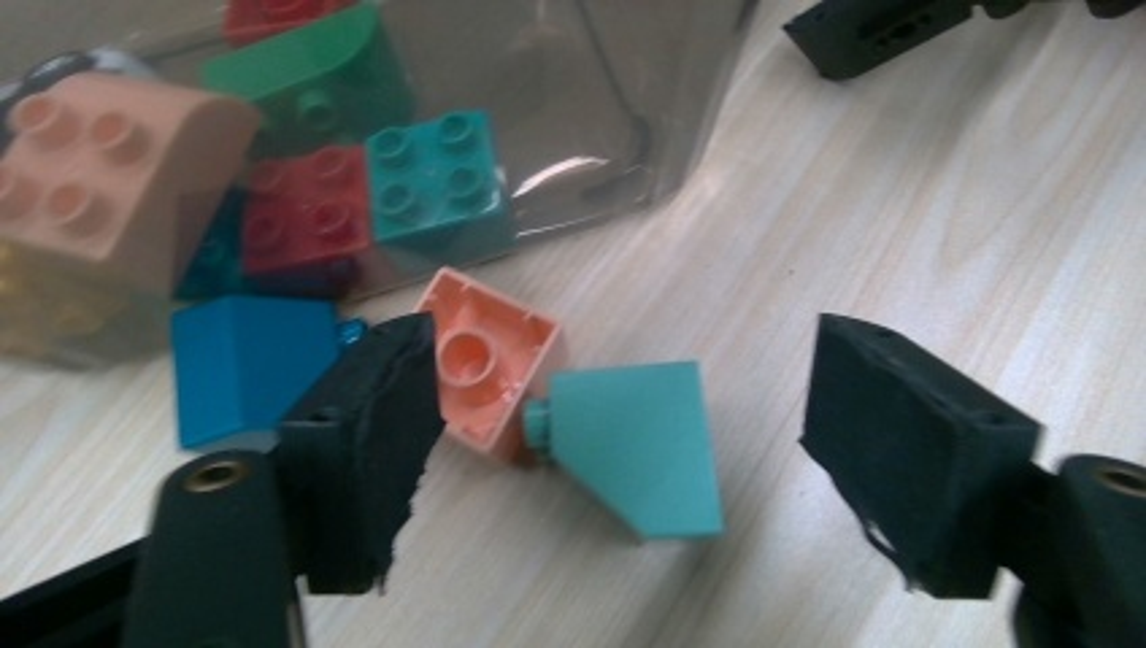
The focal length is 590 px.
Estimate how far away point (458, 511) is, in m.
0.136
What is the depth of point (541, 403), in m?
0.116
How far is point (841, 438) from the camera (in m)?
0.089
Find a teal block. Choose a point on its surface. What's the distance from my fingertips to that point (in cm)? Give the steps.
Where the fingertips would meet: pixel (622, 363), depth ≈ 11.4 cm
Teal block: pixel (617, 425), depth ≈ 10.9 cm
Ahead = object depth - fingertip depth = 10.9 - 11.4 = -0.5 cm
Right of the fingertips ≈ -0.1 cm
Down from the fingertips ≈ 1.1 cm
Distance = √(ahead² + right² + down²) = √((-0.5)² + (-0.1)² + 1.1²) = 1.2 cm
